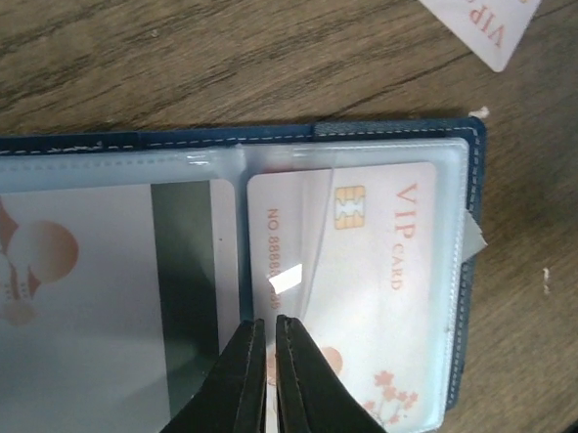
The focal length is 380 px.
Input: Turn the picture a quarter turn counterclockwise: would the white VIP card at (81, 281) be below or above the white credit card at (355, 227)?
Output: below
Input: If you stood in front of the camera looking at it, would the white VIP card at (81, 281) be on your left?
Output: no
